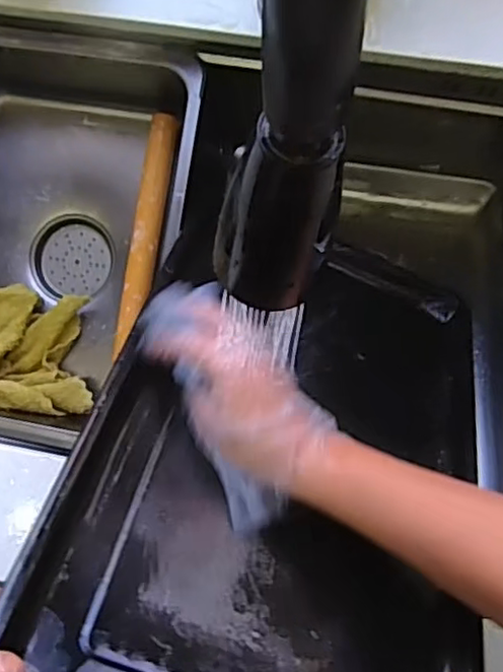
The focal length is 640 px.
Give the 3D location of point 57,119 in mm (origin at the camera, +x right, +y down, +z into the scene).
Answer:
(-192, -210, 659)

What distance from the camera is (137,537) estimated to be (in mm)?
378

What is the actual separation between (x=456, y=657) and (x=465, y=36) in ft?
1.515

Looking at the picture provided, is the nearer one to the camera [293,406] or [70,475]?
[70,475]

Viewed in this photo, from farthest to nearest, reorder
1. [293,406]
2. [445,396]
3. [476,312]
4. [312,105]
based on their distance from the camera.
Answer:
[476,312] → [445,396] → [293,406] → [312,105]

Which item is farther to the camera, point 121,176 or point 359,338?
point 121,176

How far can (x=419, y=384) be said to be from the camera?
549 mm

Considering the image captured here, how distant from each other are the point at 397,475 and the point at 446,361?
22.1cm

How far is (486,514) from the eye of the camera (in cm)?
34.2

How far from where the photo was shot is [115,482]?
388 millimetres

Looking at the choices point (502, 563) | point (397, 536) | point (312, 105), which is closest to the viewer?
point (312, 105)

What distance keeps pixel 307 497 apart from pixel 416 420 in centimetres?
16.9

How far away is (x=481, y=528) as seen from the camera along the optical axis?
33.5 centimetres

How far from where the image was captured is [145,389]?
0.445 m

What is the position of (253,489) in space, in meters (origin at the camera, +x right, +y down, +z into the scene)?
(0.001, 0.098, 0.401)

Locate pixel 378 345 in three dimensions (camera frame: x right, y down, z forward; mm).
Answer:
(111, 10, 570)

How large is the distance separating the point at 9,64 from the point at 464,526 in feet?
1.939

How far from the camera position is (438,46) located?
545mm

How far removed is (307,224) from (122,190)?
0.434 meters

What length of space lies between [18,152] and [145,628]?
0.498 meters

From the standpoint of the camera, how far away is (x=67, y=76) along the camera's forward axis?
650 mm

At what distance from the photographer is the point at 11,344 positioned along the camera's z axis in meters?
0.620

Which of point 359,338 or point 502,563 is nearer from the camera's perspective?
point 502,563
